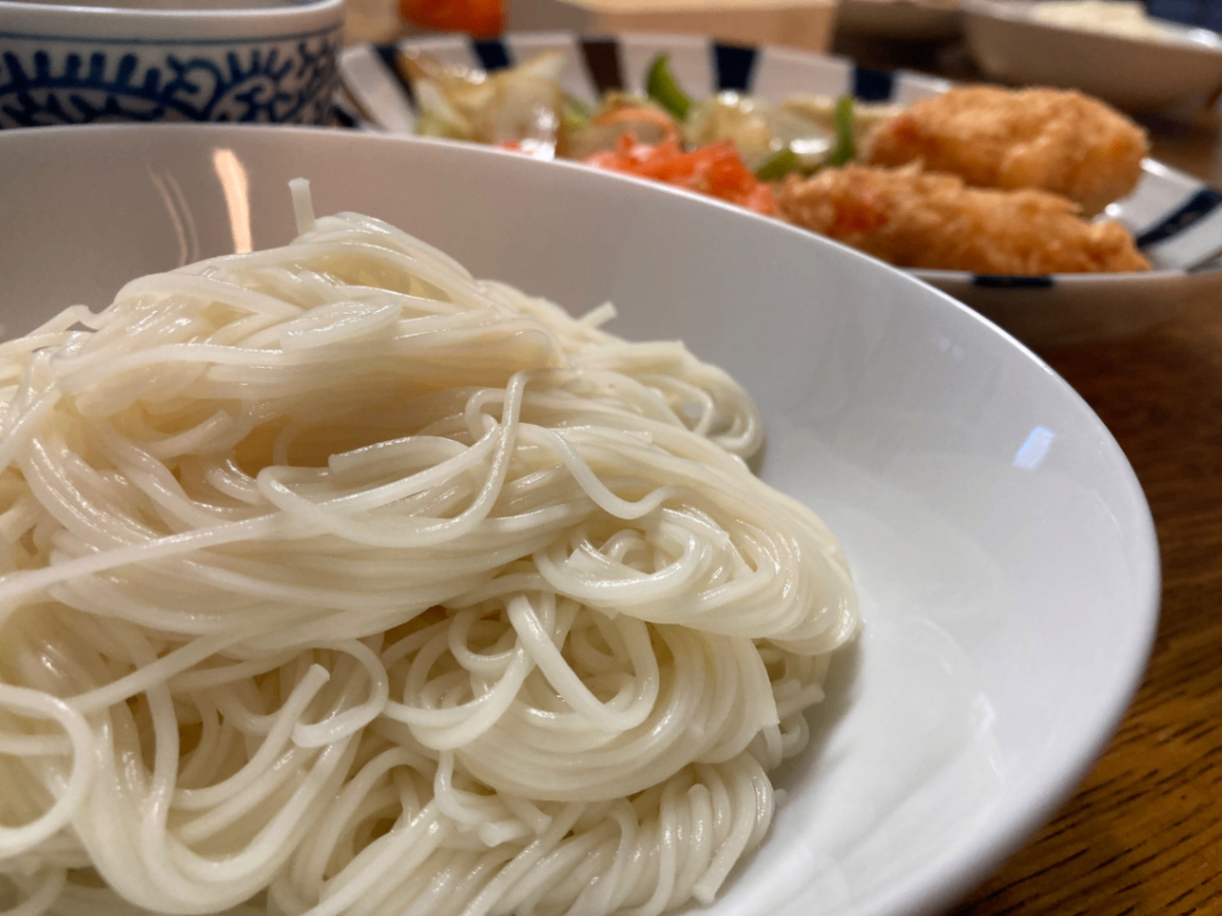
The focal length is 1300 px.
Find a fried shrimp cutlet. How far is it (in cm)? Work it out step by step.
Pixel: (956, 223)
Opposite edges: (776, 198), (1143, 257)
Size in pixels = sqrt((1143 - 776)^2 + (257 - 198)^2) = 372 px
Actual size: about 9.5 cm
Distance from the camera = focal length * actual size / size in pixels = 1300 * 9.5 / 372 = 33.2 cm
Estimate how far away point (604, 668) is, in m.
0.20
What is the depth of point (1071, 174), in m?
0.39
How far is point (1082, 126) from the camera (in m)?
0.39
